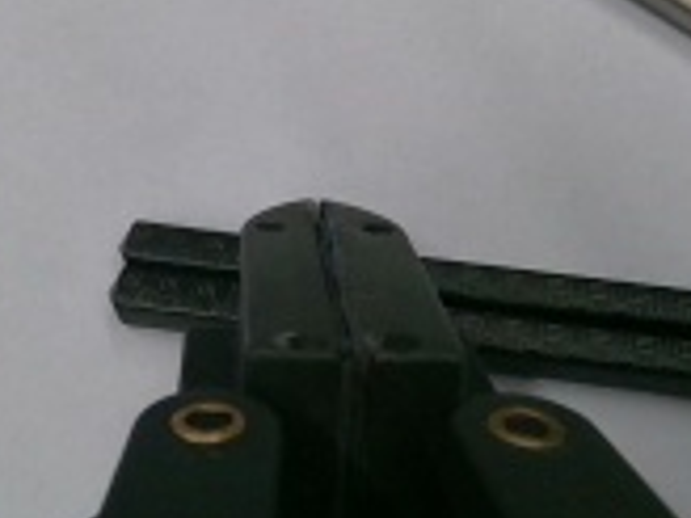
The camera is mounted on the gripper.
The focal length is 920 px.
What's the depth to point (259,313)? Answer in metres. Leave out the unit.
0.079

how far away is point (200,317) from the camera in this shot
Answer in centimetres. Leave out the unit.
9.5

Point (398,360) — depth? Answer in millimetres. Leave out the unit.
73

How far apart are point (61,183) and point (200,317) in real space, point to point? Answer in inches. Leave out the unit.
1.7

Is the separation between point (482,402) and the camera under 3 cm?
no

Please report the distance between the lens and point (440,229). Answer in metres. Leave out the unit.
0.120

